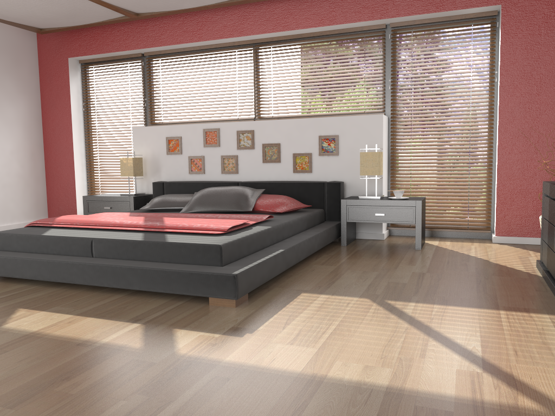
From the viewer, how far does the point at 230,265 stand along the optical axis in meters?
2.74

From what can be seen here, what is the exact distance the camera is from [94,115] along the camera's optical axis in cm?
615

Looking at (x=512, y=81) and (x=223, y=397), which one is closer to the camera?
(x=223, y=397)

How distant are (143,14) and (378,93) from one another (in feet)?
8.70

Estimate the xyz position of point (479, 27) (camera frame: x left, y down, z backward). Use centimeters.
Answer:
(-187, -166, -443)

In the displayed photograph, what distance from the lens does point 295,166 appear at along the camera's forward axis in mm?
4912

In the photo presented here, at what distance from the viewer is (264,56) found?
5.21 meters

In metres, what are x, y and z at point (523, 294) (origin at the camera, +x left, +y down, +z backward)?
(-1.39, 0.49, -2.71)

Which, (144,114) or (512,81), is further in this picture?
(144,114)

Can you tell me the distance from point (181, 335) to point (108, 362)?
0.36m

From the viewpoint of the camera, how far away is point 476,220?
460 centimetres

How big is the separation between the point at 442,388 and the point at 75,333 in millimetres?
1595

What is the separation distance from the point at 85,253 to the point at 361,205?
2.59 metres

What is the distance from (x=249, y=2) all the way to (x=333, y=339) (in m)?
3.84

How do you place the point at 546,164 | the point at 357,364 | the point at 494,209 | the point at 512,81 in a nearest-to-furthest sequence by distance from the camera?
the point at 357,364
the point at 546,164
the point at 512,81
the point at 494,209

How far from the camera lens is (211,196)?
4423 millimetres

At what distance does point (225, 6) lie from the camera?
491cm

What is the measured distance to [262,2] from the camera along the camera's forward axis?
499 centimetres

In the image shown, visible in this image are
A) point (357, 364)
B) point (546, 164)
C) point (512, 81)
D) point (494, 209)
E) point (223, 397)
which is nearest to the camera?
point (223, 397)

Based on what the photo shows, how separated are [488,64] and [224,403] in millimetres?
4130

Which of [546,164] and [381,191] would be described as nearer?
[546,164]

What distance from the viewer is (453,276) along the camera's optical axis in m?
3.16

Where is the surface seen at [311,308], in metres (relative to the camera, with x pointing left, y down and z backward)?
(-0.18, 0.53, -2.53)
